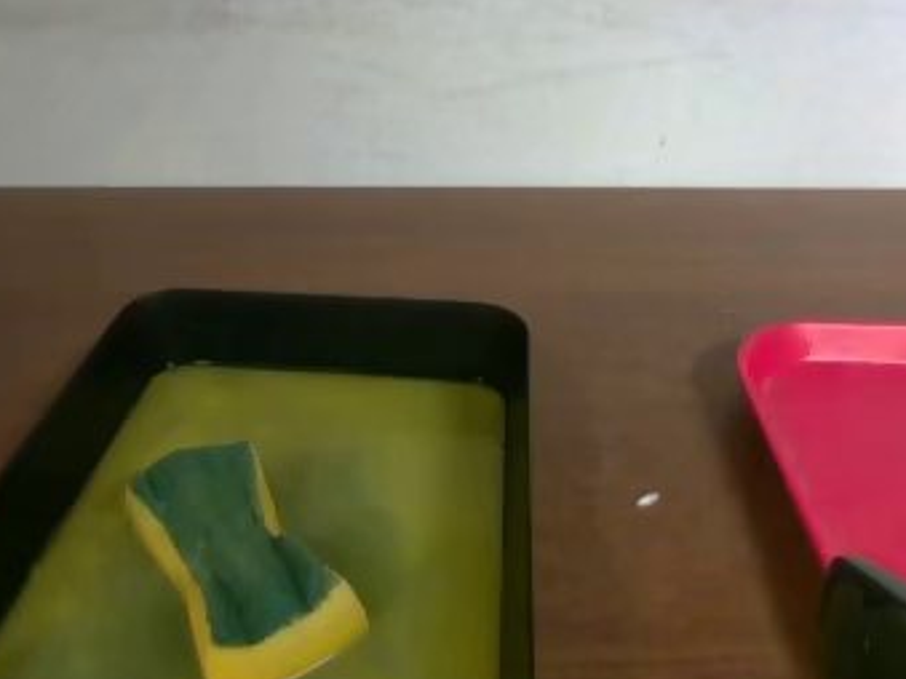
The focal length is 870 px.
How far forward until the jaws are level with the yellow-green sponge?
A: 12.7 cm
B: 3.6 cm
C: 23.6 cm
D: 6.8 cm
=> A
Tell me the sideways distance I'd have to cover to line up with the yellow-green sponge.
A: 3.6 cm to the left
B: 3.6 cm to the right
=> A
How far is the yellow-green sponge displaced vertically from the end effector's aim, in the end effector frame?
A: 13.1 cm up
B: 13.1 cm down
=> B
